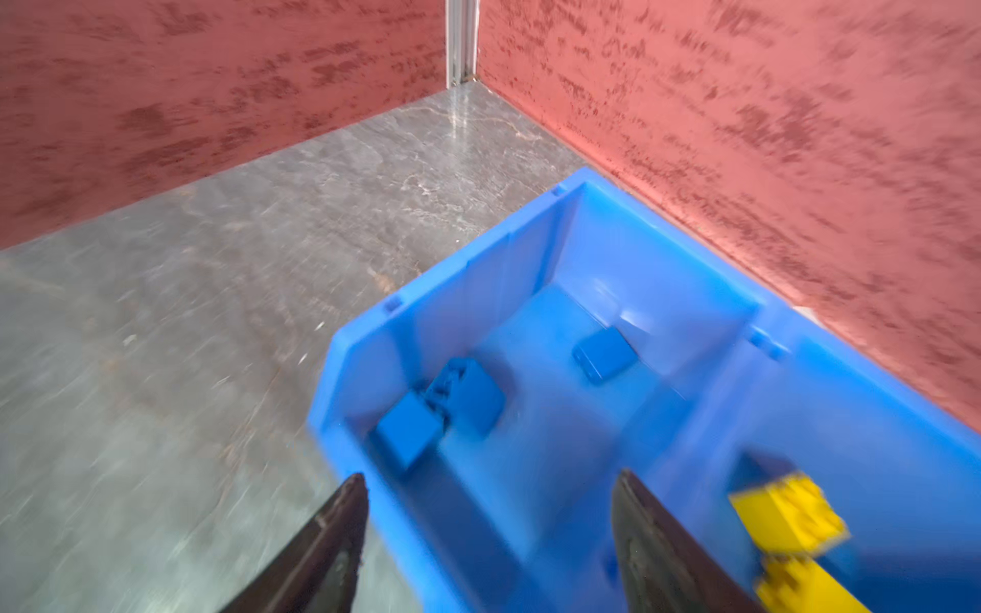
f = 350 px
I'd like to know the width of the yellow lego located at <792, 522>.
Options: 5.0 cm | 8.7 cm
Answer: 5.0 cm
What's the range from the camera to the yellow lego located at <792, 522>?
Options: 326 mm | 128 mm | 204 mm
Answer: 204 mm
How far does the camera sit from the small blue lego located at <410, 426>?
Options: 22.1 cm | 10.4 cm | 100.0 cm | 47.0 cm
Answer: 22.1 cm
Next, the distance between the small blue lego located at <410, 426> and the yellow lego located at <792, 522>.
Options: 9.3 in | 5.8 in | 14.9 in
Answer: 9.3 in
